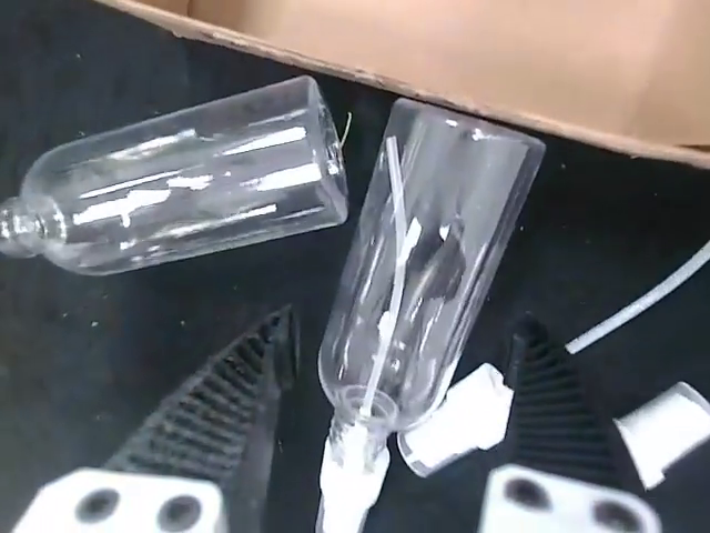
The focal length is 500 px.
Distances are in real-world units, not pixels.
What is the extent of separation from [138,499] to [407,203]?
0.294ft

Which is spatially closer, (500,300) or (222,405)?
(222,405)

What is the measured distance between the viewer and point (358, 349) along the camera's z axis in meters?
0.15

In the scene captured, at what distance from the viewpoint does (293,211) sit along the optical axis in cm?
13.6

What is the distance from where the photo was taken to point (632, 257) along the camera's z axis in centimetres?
16.0

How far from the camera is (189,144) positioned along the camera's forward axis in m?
0.14

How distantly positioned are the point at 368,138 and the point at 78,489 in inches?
4.78

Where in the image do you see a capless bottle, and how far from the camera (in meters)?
(190, 189), 0.135 meters

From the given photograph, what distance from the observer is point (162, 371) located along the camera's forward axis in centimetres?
19.5

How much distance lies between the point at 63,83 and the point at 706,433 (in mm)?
245

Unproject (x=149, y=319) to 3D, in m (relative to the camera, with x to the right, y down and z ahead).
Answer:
(-0.075, 0.023, 0.190)

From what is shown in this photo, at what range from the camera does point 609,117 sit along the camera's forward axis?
149mm

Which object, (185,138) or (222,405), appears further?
(185,138)

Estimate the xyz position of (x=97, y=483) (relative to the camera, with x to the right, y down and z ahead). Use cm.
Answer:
(-4.0, 3.6, 8.1)

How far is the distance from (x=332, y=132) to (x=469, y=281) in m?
0.06

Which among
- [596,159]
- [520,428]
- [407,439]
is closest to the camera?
[520,428]

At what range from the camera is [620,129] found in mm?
149

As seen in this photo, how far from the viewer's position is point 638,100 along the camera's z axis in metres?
0.15
